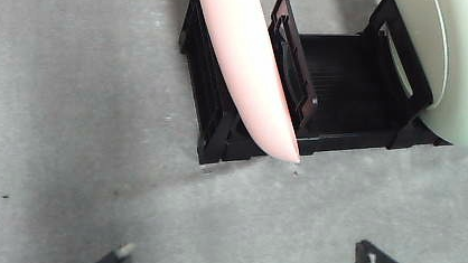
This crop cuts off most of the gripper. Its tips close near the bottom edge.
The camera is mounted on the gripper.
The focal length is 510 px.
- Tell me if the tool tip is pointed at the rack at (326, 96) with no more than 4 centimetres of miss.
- No.
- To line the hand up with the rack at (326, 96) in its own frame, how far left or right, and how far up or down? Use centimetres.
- Right: 7.2 centimetres, down: 5.4 centimetres.
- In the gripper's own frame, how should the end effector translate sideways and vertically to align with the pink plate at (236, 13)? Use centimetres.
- Left: 0.5 centimetres, up: 3.8 centimetres.
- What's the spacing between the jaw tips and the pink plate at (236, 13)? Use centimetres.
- Roughly 17.6 centimetres.
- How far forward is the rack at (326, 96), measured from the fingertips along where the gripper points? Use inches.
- Approx. 13.1 inches.
